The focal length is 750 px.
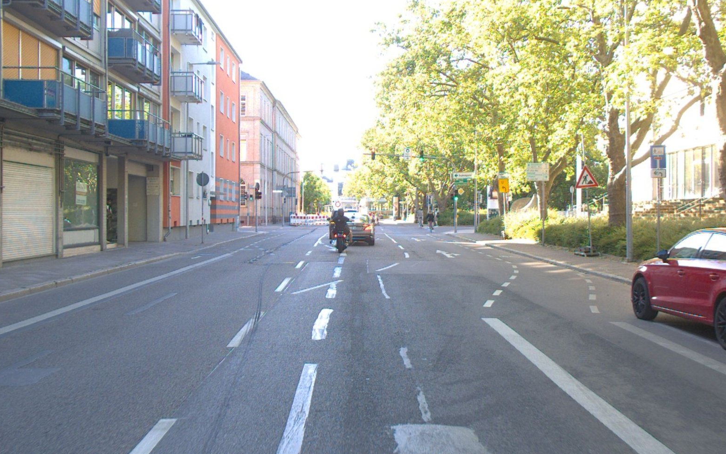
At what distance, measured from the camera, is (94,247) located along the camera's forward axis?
84.7ft

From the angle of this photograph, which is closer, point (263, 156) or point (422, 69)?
point (422, 69)

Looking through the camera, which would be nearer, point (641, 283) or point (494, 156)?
point (641, 283)

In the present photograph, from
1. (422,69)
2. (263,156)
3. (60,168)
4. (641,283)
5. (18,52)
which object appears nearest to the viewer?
(641,283)

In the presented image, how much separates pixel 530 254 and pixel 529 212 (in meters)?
12.5

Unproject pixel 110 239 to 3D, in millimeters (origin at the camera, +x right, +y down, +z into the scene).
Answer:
(-9762, 451, 29199)

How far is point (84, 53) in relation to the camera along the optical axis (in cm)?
2485

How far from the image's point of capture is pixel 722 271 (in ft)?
30.7

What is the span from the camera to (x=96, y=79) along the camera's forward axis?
2615 centimetres

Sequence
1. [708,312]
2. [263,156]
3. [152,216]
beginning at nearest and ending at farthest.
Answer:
[708,312] → [152,216] → [263,156]

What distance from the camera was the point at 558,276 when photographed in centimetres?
1880

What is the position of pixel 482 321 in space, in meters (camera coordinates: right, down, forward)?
(1.69, 1.27, 10.61)

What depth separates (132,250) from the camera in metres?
27.9

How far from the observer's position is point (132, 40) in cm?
2679

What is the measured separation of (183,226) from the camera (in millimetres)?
38960

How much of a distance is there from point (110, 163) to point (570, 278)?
18.7 metres

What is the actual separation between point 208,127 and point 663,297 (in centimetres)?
3703

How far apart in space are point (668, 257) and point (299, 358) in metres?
5.92

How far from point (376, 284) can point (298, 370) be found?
874 cm

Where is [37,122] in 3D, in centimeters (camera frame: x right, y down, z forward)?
(-835, -254, 1931)

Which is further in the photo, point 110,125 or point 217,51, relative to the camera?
point 217,51

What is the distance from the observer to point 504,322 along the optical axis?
10.7 meters

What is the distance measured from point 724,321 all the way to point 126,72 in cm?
2409
